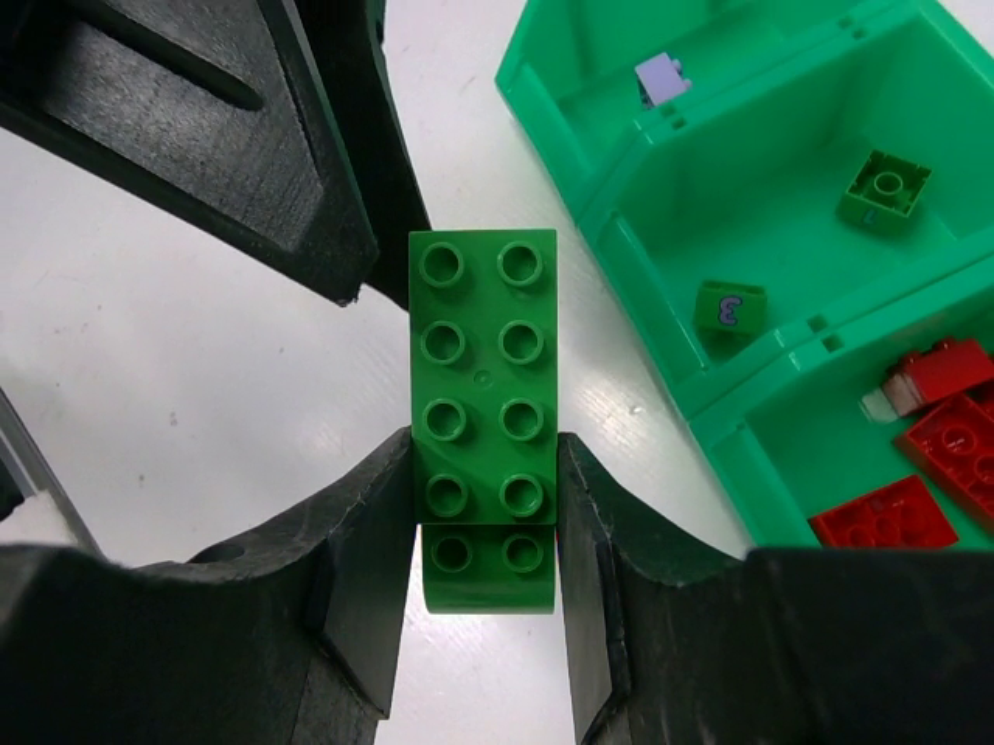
Any idea how wide the green eight-stud brick at (483, 396) is? Reply in plain English.
The green eight-stud brick at (483, 396) is roughly 0.032 m across.
How long is the green eight-stud brick at (483, 396) in actual size? Reply in plain English.
Measured along its longest side, the green eight-stud brick at (483, 396) is about 0.085 m.
Judging from the image, how far is the green eight-stud brick at (483, 396) from the green tray at (653, 187)? Reply in plain English.
The direct distance between the green eight-stud brick at (483, 396) and the green tray works out to 0.206 m.
Of the green eight-stud brick at (483, 396) and the lavender brick at (663, 75), which has the smaller depth? Reply in plain English.
Of the two, the green eight-stud brick at (483, 396) and the lavender brick at (663, 75), the one nearest the camera is the green eight-stud brick.
Please tell me the depth of the green tray as seen from the camera. Reply in plain English.
Measured from the camera, the green tray is 0.298 m away.
